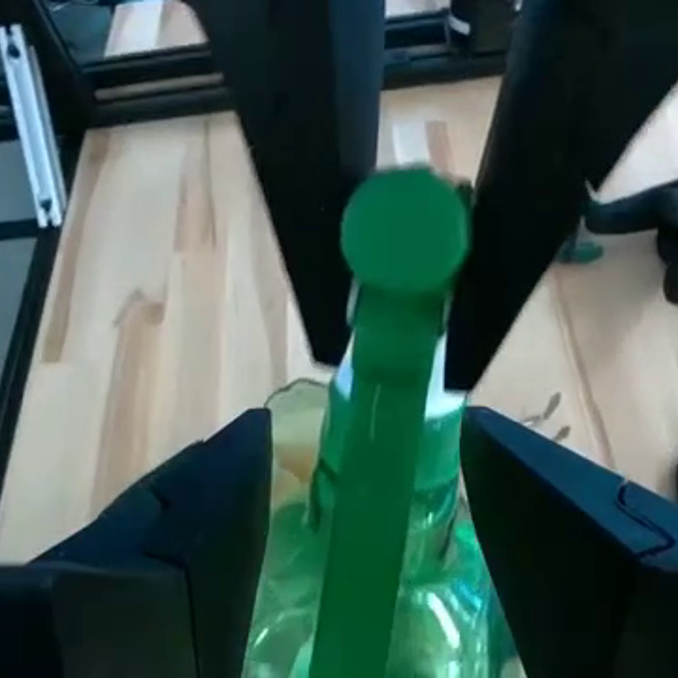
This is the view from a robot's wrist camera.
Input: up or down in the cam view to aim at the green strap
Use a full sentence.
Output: The gripper, to aim squarely at the green strap, must move in the image up.
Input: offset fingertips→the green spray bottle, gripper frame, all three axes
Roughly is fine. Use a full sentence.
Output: Relative to the gripper's fingertips, the green spray bottle is positioned 0.00 meters left, 0.01 meters down and 0.03 meters back.
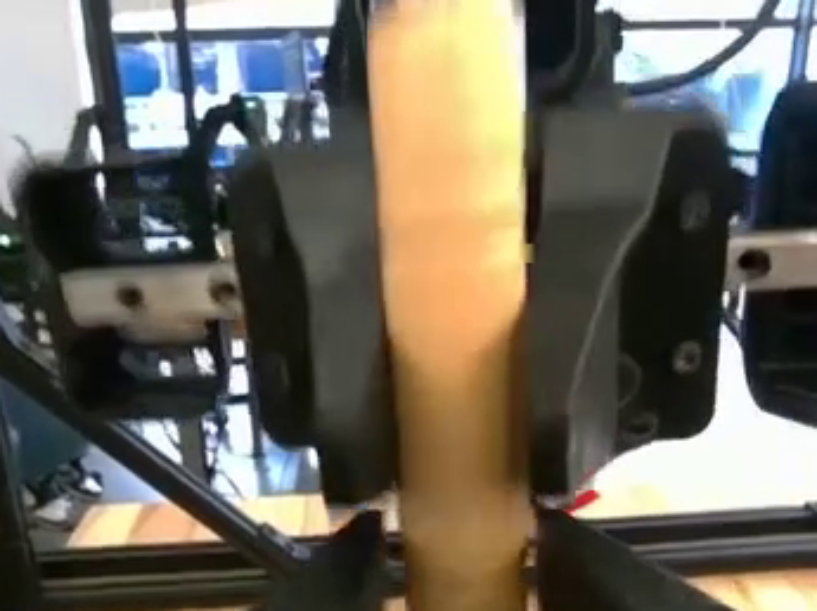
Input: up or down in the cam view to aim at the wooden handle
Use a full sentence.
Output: The gripper, to aim squarely at the wooden handle, must move in the image up.
